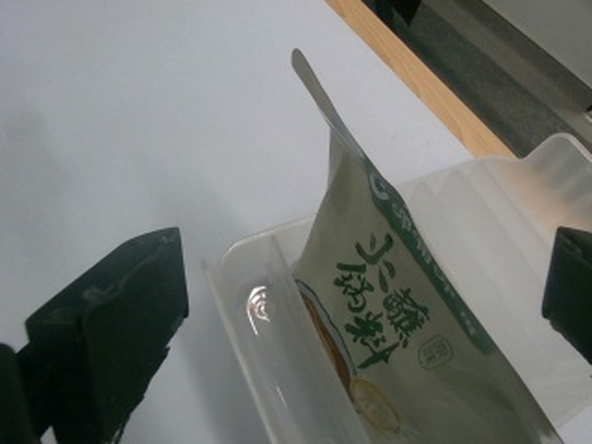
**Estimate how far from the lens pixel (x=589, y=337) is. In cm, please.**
7.4cm.

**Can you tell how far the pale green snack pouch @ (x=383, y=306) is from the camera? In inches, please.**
6.3in.

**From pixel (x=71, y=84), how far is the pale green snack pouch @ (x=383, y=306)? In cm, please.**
31.3cm.

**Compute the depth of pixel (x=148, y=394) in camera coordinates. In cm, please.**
23.2cm.

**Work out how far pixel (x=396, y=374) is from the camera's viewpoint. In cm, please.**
15.4cm.

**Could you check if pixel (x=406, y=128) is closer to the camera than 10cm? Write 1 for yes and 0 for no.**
0

